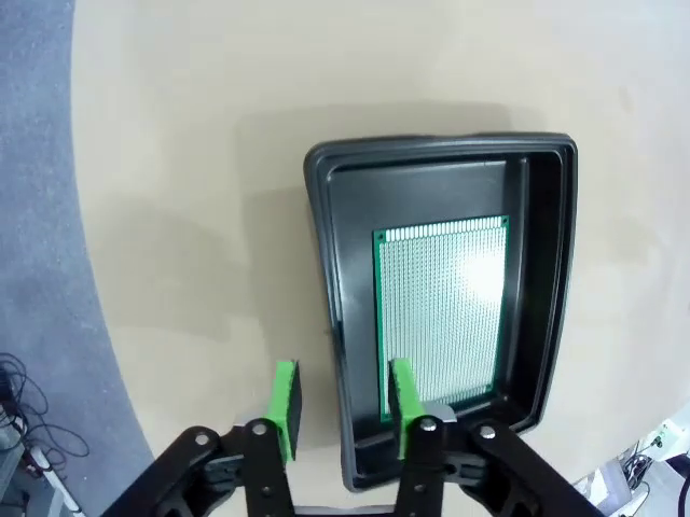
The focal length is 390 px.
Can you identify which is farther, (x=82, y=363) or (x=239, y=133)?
(x=82, y=363)

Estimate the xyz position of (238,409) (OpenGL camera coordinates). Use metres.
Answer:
(-0.059, -0.082, -0.201)

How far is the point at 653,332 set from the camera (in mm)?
299

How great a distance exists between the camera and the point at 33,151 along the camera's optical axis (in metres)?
0.82

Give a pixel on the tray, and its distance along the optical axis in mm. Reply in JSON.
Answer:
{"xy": [431, 151], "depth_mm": 151}

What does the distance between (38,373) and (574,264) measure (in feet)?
4.90

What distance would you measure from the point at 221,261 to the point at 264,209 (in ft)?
0.10

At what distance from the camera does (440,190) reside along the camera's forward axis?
187mm

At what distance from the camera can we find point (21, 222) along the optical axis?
863 mm

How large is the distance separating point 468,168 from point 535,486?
0.15m

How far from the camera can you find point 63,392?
41.32 inches

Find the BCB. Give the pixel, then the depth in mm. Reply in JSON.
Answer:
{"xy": [449, 312], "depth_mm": 212}

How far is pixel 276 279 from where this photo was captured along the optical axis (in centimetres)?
18.3

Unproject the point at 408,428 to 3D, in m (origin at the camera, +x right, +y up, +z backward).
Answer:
(0.019, -0.050, -0.109)

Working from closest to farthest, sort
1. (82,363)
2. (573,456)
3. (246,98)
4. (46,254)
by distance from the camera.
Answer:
(246,98) → (573,456) → (46,254) → (82,363)

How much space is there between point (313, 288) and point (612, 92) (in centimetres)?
23.5

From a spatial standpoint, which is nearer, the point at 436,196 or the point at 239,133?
the point at 239,133

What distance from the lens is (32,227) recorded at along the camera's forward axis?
2.889 feet

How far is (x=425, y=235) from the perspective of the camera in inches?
7.63

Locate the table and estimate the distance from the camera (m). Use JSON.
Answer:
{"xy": [195, 162], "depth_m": 0.156}
